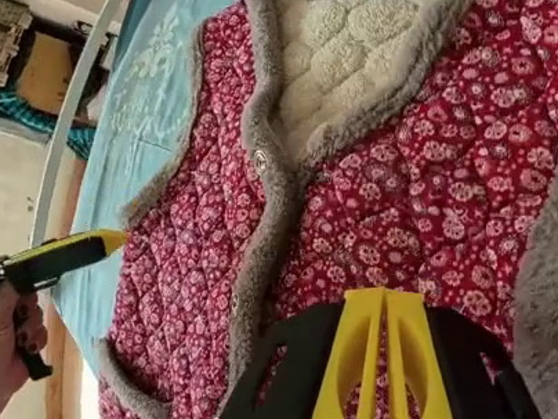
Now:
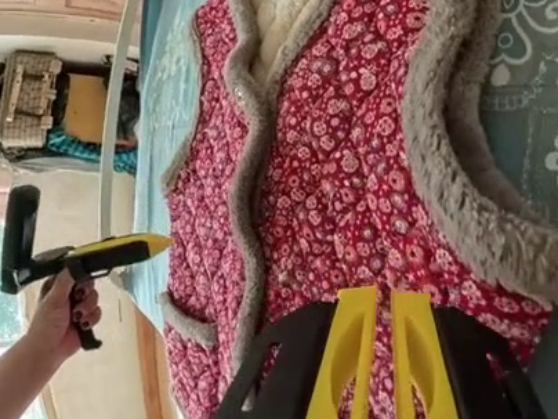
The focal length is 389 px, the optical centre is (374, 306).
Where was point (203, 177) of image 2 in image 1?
[179, 228]
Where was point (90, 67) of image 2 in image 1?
[59, 29]
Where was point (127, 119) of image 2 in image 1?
[84, 95]
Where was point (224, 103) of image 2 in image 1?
[225, 150]
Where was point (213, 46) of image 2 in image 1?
[219, 72]
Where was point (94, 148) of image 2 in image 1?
[43, 119]
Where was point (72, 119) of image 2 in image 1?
[27, 81]
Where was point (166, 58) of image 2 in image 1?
[148, 53]
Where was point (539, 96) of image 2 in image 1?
out of view
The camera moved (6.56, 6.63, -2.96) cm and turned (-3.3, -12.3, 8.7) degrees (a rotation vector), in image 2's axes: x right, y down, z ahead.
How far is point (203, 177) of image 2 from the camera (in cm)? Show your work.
Match in image 1: (179, 228)
Lens distortion: too large to triangulate
Depth: about 36.6 cm
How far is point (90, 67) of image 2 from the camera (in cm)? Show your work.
Match in image 1: (59, 29)
Lens distortion: too large to triangulate
Depth: about 134.1 cm
